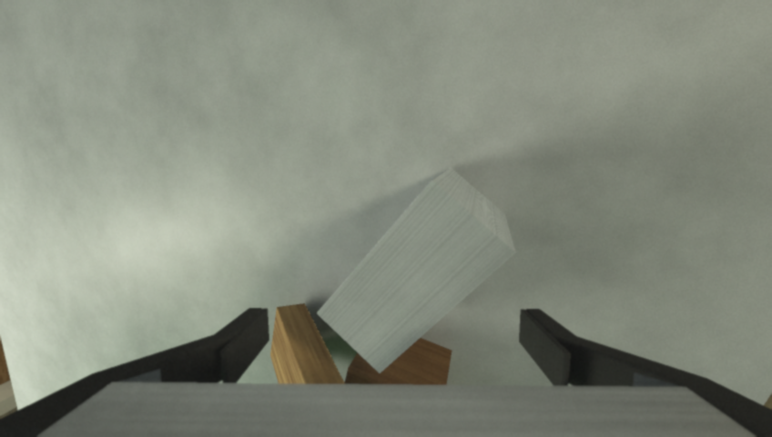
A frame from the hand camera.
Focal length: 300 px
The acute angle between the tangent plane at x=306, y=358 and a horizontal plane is 90°.
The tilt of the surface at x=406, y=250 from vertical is 90°.
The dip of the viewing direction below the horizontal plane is 68°.
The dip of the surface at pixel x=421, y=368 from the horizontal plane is 90°.
